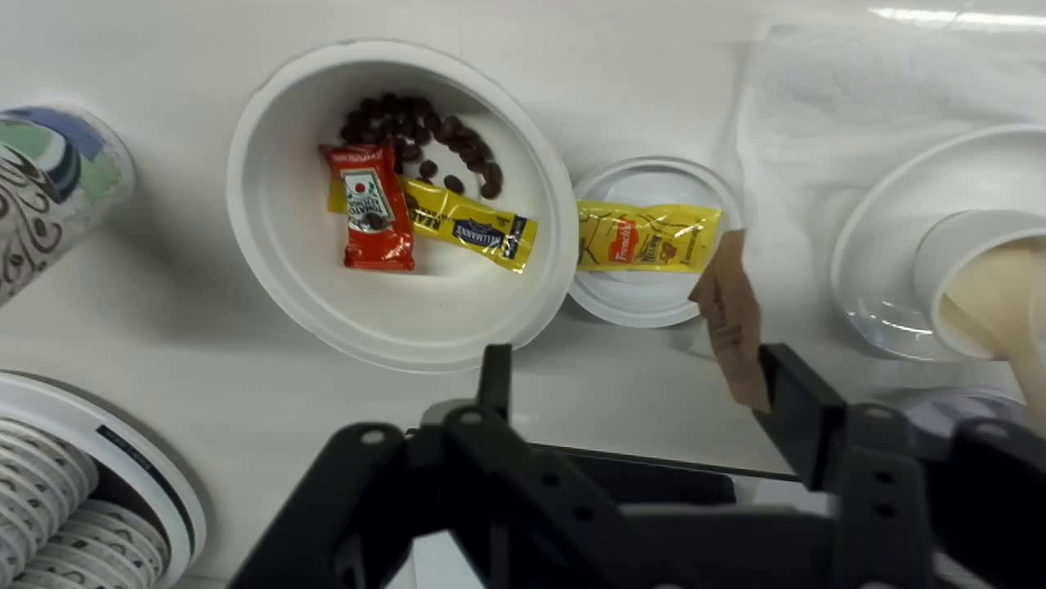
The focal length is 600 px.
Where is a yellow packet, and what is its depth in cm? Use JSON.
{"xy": [650, 237], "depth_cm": 28.1}
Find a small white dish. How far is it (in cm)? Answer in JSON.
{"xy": [650, 303], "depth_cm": 30.0}
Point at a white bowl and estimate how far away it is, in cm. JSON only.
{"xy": [444, 315], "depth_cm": 29.9}
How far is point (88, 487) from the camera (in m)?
0.410
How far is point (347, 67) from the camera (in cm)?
22.2
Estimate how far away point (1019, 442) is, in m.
0.111
